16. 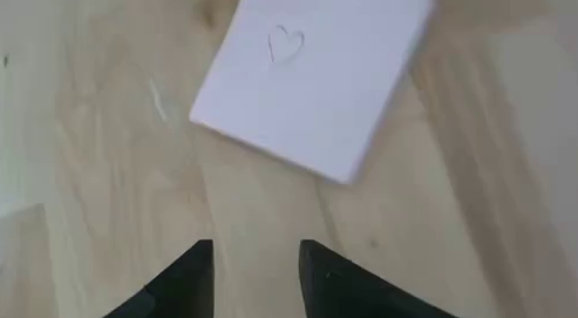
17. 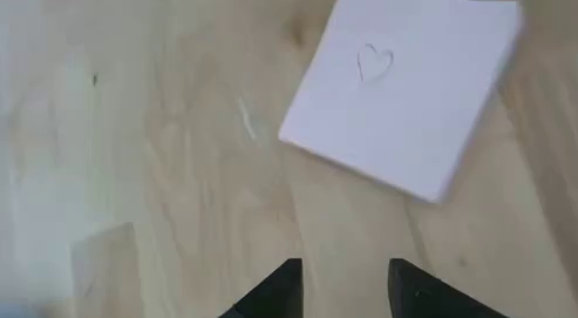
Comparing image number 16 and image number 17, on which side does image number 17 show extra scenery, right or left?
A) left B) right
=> A)
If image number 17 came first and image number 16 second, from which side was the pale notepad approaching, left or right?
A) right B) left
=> A)
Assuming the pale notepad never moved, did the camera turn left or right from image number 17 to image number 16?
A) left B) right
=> B)
